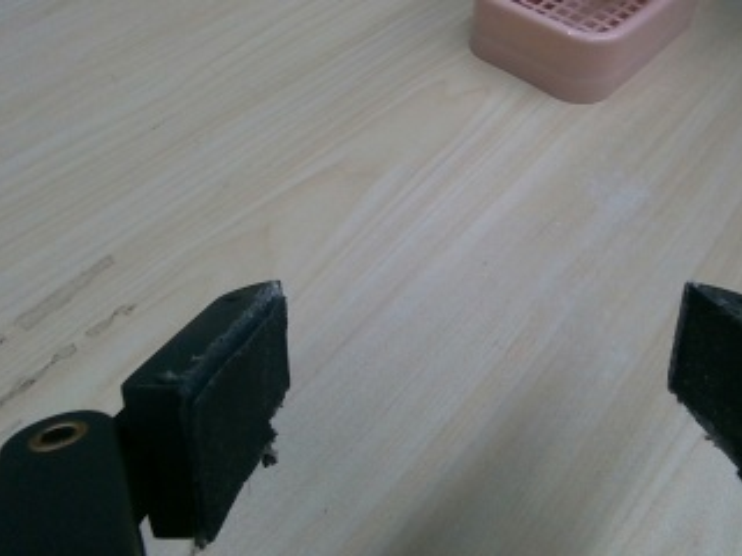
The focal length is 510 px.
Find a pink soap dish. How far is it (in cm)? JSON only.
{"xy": [573, 45], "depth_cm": 23.3}
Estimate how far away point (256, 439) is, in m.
0.082
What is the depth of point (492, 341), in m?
0.187
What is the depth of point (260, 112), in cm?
25.2
